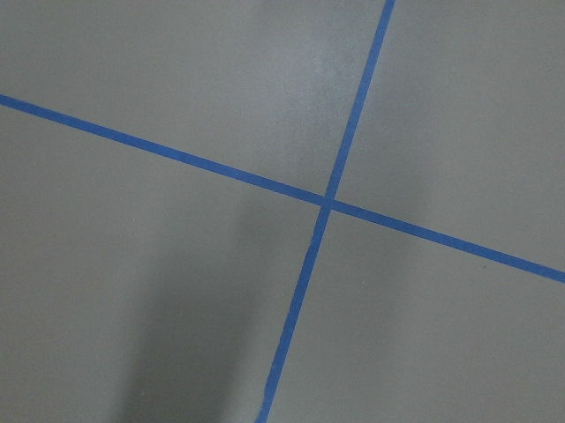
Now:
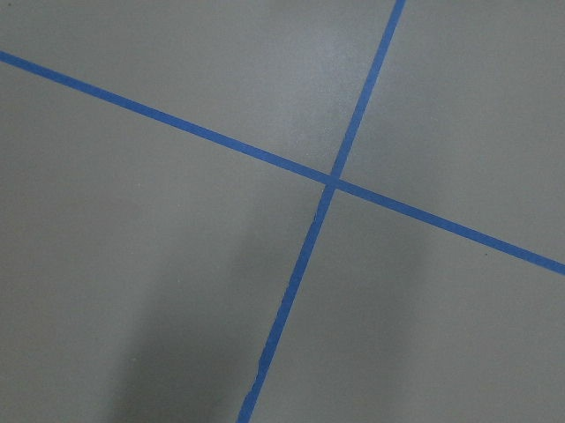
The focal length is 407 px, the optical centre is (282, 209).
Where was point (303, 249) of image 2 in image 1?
[301, 274]
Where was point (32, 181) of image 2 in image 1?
[27, 223]
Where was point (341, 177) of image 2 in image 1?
[335, 198]
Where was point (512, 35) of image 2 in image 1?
[505, 35]
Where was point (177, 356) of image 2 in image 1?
[184, 388]
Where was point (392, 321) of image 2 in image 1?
[393, 340]
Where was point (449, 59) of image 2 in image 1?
[441, 65]
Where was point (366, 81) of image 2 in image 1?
[357, 95]
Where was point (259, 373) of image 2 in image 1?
[265, 399]
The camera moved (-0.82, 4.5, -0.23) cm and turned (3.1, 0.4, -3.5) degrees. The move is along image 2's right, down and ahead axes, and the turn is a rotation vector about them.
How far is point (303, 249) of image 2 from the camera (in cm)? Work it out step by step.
In image 1: (301, 274)
Lens distortion: small
With the camera's turn undone = (301, 274) rotated by (-3.1, -0.4, 3.5) degrees = (294, 298)
Shift in y = 298 - 249 = 49 px
Pixels from centre = 298 - 209 = 89 px
Depth = (focal length * move down - pixels from centre * move ahead) / shift = (407 * 4.5 - 89 * (-0.23)) / 49 = (1831.5 - (-20.47)) / 49 = 1851.97 / 49 = 37.8 cm
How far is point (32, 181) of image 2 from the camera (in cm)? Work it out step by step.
In image 1: (27, 223)
Lens distortion: small
With the camera's turn undone = (27, 223) rotated by (-3.1, -0.4, 3.5) degrees = (21, 229)
Shift in y = 229 - 181 = 48 px
Pixels from centre = 229 - 209 = 20 px
Depth = (focal length * move down - pixels from centre * move ahead) / shift = (407 * 4.5 - 20 * (-0.23)) / 48 = (1831.5 - (-4.6)) / 48 = 1836.1 / 48 = 38.3 cm
